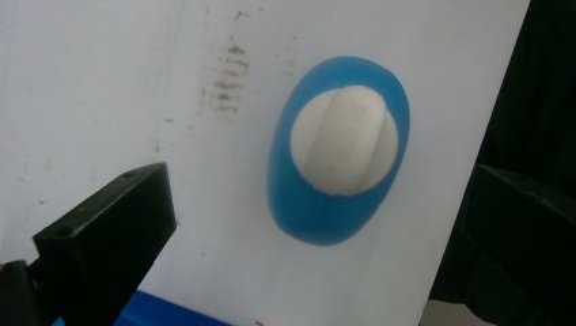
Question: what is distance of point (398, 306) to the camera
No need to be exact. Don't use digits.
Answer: Twenty-eight centimetres

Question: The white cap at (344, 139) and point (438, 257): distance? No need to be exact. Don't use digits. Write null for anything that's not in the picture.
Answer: Twenty-five centimetres

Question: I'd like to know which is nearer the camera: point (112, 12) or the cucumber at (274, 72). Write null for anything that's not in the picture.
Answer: null

